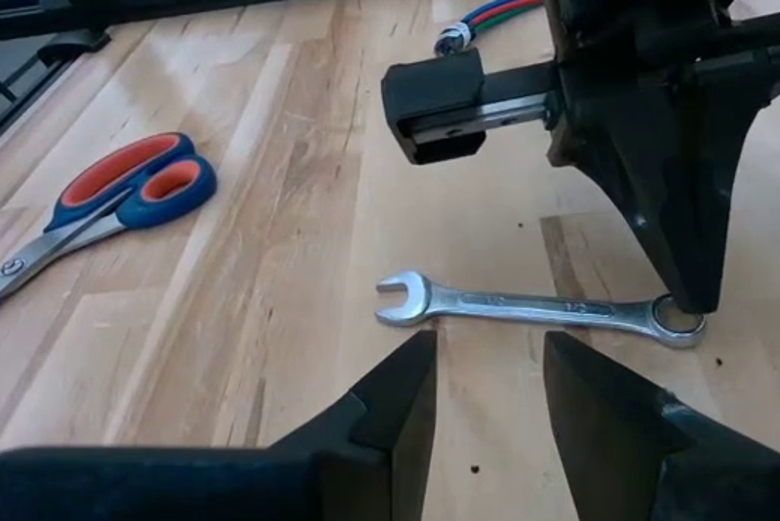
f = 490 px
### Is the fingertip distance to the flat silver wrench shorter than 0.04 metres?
nope

